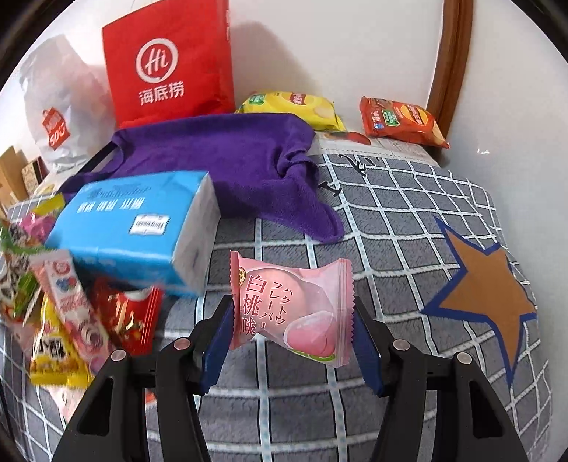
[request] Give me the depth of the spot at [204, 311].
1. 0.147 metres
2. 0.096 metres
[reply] 1.
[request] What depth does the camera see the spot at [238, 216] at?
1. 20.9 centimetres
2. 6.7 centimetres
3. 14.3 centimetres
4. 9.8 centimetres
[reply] 1.
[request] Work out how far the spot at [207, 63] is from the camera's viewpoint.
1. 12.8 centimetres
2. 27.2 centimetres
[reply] 2.
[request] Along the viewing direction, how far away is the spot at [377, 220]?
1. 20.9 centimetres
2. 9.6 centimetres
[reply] 1.
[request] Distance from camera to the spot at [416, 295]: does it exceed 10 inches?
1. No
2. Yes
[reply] 1.
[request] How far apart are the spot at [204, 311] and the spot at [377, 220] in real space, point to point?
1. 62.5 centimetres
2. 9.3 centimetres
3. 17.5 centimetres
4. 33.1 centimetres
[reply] 3.
